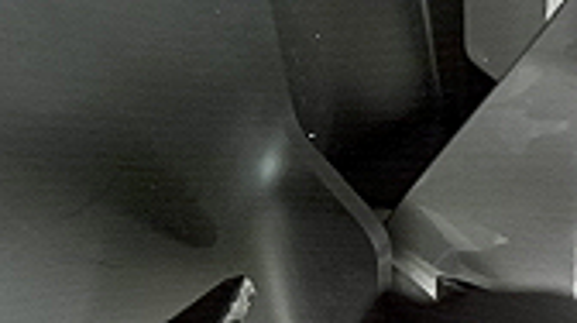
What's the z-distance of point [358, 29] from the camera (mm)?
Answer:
220
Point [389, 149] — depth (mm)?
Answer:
243
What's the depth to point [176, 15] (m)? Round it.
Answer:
0.11
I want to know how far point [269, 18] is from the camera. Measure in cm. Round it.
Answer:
14
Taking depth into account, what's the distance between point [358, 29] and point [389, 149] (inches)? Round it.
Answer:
4
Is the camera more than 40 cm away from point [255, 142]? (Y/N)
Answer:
N
